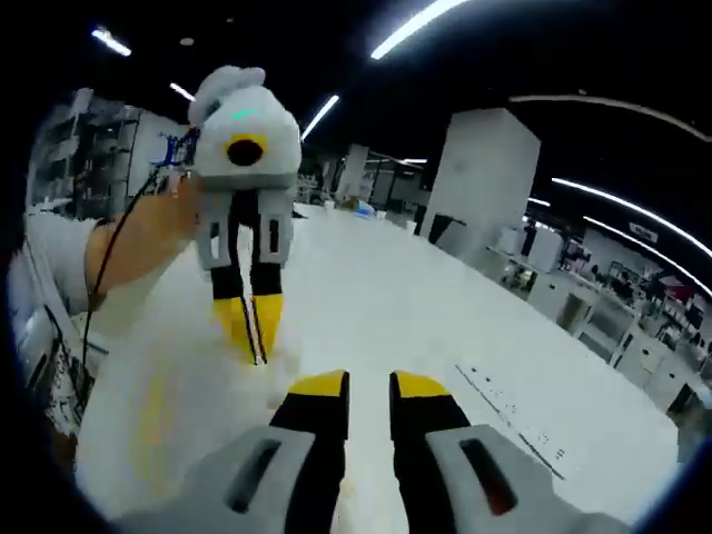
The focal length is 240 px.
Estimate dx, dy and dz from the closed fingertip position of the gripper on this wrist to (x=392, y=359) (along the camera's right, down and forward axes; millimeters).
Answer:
(27, 89, 236)

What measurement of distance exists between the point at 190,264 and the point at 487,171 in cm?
303.1

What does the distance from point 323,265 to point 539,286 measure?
6.896ft

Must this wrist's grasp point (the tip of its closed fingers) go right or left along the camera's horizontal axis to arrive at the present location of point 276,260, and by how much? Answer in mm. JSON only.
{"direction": "left", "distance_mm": 76}

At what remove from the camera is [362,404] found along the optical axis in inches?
10.43

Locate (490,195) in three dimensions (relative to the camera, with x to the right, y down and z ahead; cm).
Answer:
(151.1, -94.3, 254.2)

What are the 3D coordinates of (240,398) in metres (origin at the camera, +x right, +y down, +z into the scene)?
(-0.150, 0.151, 0.218)

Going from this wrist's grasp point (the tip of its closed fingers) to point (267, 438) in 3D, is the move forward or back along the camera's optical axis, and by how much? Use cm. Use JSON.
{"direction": "back", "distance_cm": 7.4}

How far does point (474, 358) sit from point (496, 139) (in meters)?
2.982

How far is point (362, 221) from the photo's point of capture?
5.109 ft

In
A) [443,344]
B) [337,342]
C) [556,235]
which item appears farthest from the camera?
[556,235]

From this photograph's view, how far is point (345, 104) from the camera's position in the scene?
3754 mm

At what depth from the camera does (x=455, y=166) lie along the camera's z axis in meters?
2.971

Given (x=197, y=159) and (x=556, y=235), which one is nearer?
(x=197, y=159)

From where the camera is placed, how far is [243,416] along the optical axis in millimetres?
197

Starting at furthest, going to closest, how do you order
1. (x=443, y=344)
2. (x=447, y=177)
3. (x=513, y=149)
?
(x=447, y=177), (x=513, y=149), (x=443, y=344)

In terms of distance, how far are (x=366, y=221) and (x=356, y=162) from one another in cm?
463.1

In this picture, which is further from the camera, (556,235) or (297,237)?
(556,235)

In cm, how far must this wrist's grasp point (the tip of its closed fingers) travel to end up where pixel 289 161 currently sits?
14.4

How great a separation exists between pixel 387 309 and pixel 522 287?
3.145 meters

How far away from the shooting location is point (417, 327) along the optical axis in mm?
476

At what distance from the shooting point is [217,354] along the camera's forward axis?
0.265 m

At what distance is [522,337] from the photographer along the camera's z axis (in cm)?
52.5

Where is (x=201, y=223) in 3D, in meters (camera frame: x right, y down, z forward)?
(-0.117, -0.034, 0.133)

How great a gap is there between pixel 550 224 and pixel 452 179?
3.306 meters

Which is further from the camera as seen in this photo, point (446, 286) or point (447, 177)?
point (447, 177)

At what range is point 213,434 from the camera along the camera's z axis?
0.521 ft
